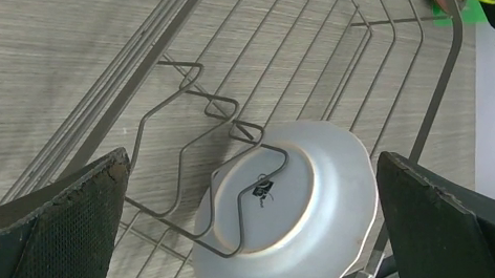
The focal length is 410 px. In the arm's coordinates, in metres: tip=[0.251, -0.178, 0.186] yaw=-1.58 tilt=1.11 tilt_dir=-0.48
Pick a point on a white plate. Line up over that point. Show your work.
White plate: pixel (308, 221)
Spot straight below the gripper: (89, 145)
Gap right in the picture ~ 0.080 m
Gap up in the picture ~ -0.043 m
Picture right, in the arm's axes = (cos(yaw), sin(yaw)) = (cos(-1.58), sin(-1.58)) = (-0.009, -1.000)
Picture up, in the arm's axes = (-sin(yaw), cos(yaw)) = (1.000, -0.009)
Move = gap right * picture right + gap up * picture up = 0.080 * (-0.009, -1.000) + (-0.043) * (1.000, -0.009) = (-0.044, -0.080) m
New position = tip + move = (0.251, -0.178) + (-0.044, -0.080) = (0.207, -0.258) m
Distance to move = sqrt((-0.044)**2 + (-0.080)**2) = 0.091 m
Already lined up (within 0.02 m)? 0.091 >= 0.02, so no
